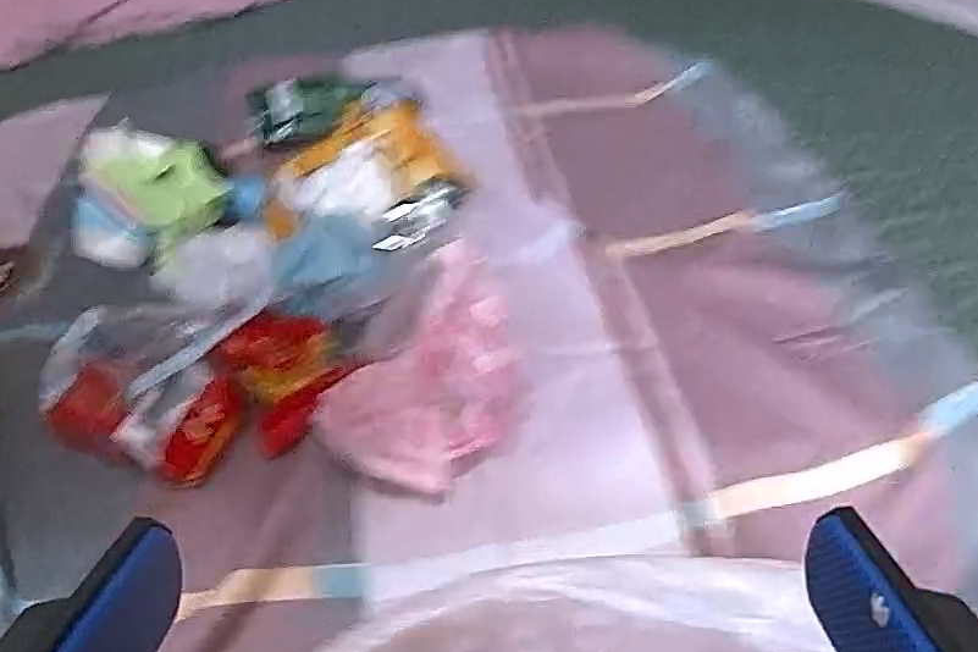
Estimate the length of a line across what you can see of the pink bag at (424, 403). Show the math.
Physical size ≈ 10.4 cm
Endpoints: (364, 476), (505, 307)
Apparent size = √((505 - 364)² + (476 - 307)²) = 220 px
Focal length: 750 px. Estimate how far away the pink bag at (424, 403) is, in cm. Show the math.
Depth = focal length · physical size / apparent size = 750 · 10.4 / 220 = 35.5 cm
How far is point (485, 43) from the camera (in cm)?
75.2
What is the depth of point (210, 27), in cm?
87.5
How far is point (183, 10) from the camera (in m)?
0.872
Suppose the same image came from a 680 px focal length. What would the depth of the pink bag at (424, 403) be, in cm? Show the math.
Depth = focal length · physical size / apparent size = 680 · 10.4 / 220 = 32.1 cm
